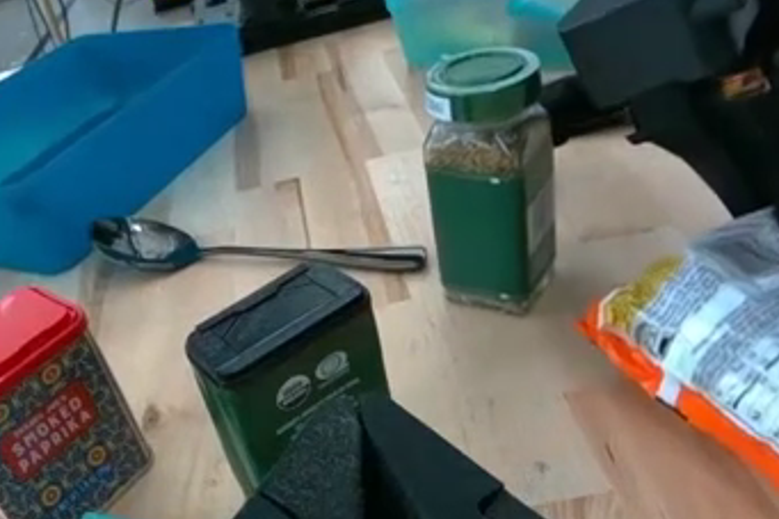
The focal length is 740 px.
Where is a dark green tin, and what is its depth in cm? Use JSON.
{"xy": [288, 362], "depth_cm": 22.9}
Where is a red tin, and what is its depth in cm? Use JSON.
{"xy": [21, 412], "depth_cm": 25.8}
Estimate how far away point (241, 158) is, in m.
0.531
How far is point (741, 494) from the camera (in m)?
0.240
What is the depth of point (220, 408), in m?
0.233
